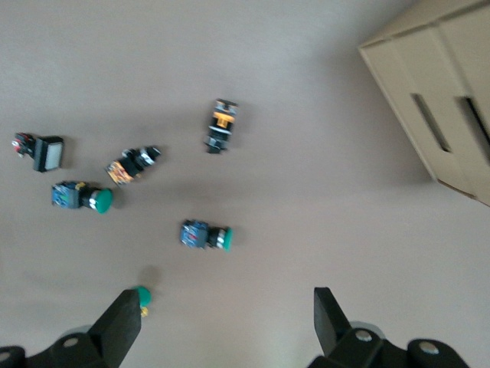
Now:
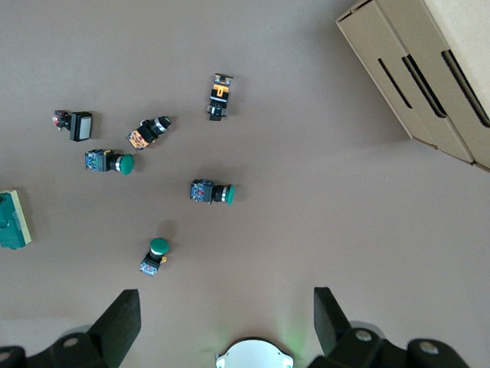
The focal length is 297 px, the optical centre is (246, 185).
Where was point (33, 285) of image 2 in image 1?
out of view
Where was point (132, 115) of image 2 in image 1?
[112, 142]
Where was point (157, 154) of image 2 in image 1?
[141, 189]
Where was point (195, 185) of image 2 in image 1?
[186, 227]
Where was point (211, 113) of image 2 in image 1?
[210, 144]
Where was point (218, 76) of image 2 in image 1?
[221, 102]
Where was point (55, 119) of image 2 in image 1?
[16, 144]
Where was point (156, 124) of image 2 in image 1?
[142, 155]
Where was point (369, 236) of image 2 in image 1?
[382, 286]
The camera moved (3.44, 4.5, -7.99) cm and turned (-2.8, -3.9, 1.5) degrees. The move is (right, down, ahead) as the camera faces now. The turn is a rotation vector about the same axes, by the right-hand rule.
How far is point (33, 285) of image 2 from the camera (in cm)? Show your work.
Same point in image 1: out of view, so can't triangulate
Estimated depth: about 67.9 cm
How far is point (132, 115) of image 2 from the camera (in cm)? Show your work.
Same point in image 1: (112, 142)
Lens distortion: small
With the camera's turn undone = (112, 142) rotated by (2.8, 3.9, -1.5) degrees = (133, 132)
Shift in y = 132 - 115 = 17 px
Pixels from centre = 132 - 185 = -53 px
Depth = (focal length * move down - pixels from centre * move ahead) / shift = (297 * 4.5 - (-53) * (-7.99)) / 17 = (1336.5 - 423.47) / 17 = 913.03 / 17 = 53.7 cm
